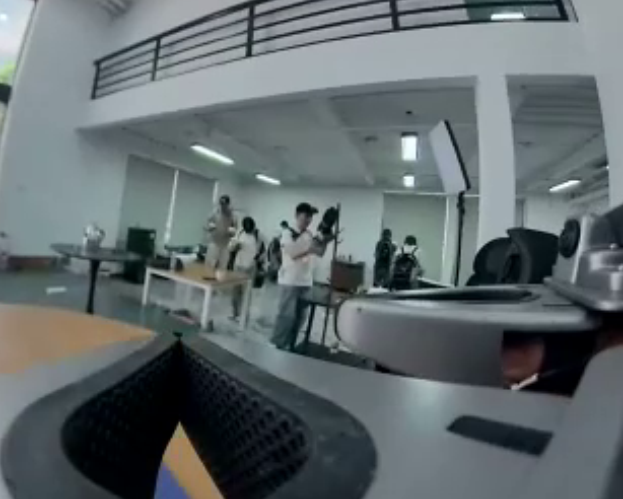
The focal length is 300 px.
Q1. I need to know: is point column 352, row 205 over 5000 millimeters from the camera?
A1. Yes

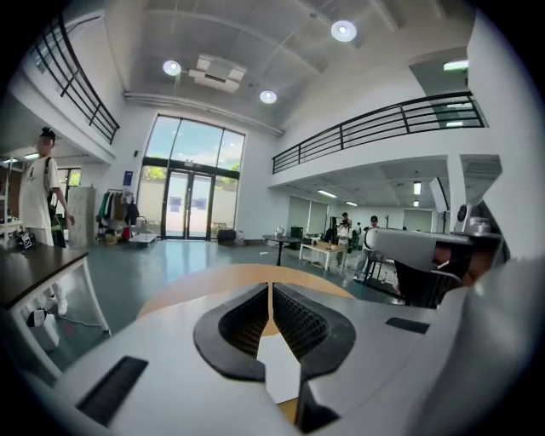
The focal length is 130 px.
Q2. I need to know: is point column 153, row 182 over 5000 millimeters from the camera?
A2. No

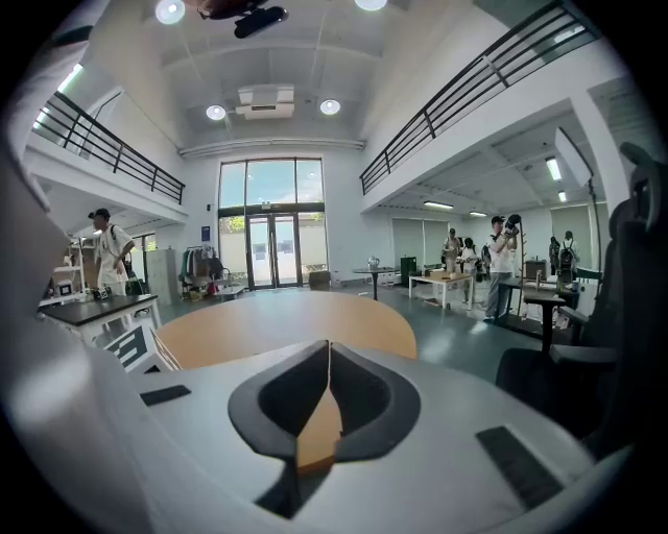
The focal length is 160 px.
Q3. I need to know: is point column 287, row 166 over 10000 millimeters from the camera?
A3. No

